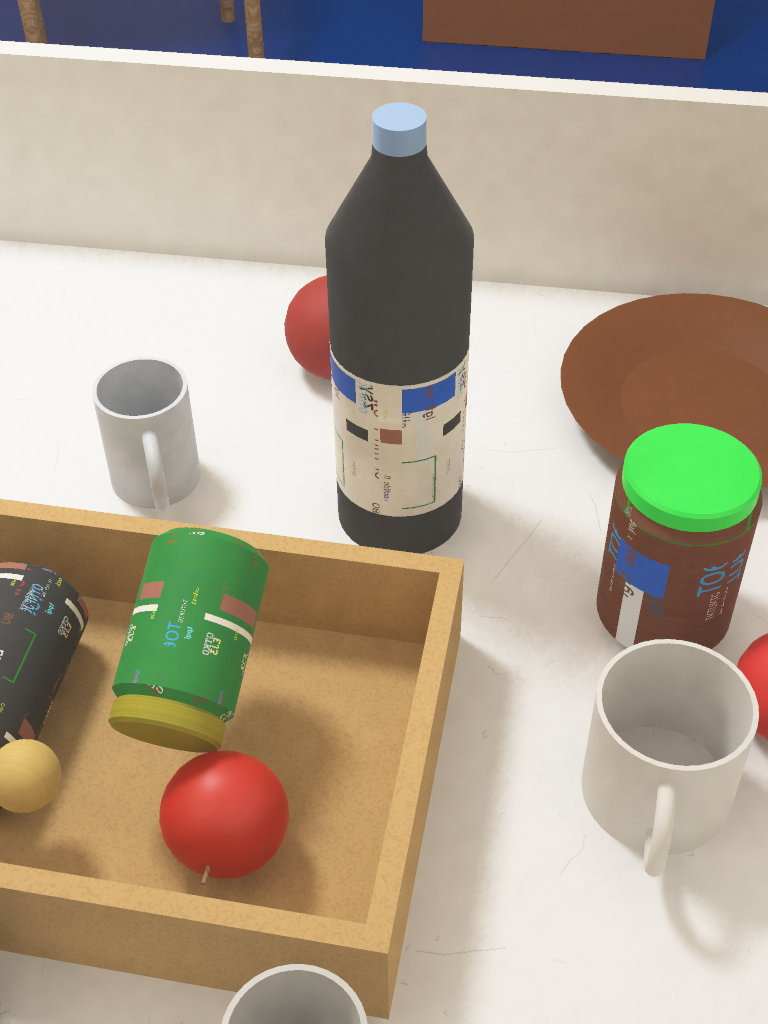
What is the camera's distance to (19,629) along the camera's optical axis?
31.70 inches

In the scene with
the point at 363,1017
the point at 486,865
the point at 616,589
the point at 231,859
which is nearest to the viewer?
the point at 363,1017

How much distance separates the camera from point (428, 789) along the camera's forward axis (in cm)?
78.5

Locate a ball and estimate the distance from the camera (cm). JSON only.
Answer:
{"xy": [28, 775], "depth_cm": 73.3}

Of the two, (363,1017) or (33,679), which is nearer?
(363,1017)

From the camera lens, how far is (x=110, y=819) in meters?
0.796

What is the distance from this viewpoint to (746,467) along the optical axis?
0.806m

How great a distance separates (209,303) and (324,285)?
0.487 ft

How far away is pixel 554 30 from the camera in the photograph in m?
2.657

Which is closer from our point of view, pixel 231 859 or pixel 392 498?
pixel 231 859

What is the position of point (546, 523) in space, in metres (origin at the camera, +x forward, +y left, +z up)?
(0.961, -0.114, -0.008)

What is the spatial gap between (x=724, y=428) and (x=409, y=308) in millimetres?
340

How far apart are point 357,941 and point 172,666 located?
17.5 centimetres

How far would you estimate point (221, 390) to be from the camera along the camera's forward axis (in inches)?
41.82

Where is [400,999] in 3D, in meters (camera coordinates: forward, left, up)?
(0.722, -0.009, -0.258)

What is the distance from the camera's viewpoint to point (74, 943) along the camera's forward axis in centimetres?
71.9

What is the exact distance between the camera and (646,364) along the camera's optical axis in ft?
3.520

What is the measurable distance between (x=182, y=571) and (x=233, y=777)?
11.6cm
